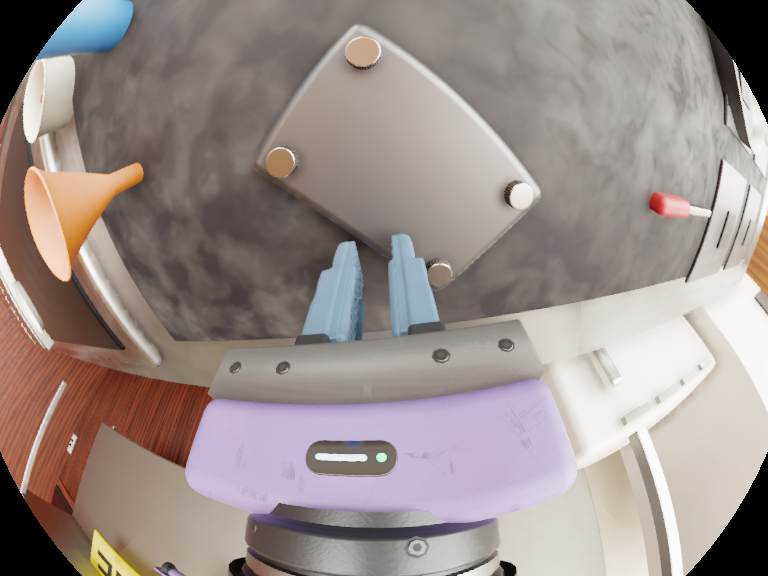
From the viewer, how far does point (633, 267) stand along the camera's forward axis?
18.2cm

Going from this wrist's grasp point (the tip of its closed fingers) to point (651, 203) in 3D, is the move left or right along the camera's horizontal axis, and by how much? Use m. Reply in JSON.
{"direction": "right", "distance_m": 0.265}

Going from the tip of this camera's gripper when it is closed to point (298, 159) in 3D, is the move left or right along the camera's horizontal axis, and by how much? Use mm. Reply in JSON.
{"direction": "left", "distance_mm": 43}

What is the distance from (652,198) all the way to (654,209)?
0.01m

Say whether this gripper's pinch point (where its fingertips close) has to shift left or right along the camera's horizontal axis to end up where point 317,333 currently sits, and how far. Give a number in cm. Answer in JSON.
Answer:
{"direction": "left", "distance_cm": 1.9}

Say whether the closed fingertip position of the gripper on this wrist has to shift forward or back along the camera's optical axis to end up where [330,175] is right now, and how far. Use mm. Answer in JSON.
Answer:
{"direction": "back", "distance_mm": 22}

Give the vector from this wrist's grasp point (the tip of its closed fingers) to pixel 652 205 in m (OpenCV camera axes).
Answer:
(0.266, -0.062, -0.019)

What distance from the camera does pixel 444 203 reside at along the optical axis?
0.464 ft

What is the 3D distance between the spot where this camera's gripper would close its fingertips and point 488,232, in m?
0.07

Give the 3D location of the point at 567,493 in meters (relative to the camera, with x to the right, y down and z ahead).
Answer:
(0.504, 0.565, 0.390)

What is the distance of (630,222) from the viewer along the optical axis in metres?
0.15

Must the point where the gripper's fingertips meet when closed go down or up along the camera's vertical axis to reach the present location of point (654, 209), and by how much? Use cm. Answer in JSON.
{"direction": "up", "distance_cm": 5.8}

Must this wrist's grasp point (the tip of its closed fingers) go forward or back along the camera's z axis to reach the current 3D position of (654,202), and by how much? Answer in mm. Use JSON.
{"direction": "back", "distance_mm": 23}

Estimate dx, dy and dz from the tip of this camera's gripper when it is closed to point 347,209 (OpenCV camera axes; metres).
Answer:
(-0.017, -0.029, -0.009)

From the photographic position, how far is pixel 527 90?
0.10 meters

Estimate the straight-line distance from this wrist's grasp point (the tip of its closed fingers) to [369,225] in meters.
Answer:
0.02

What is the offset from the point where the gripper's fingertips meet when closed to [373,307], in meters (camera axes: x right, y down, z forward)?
(-0.004, 0.034, 0.056)

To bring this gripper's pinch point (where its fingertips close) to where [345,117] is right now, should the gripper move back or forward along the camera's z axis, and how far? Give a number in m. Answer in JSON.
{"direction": "back", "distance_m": 0.041}
